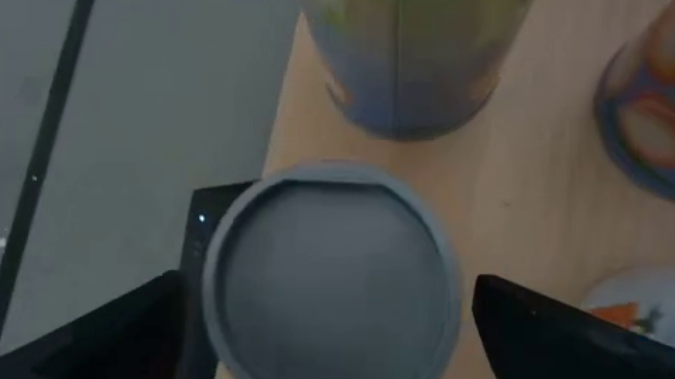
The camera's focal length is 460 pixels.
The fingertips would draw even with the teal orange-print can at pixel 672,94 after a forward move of 1.1 in.
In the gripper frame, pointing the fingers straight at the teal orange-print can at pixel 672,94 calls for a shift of 3.5 in right and 1.8 in up.
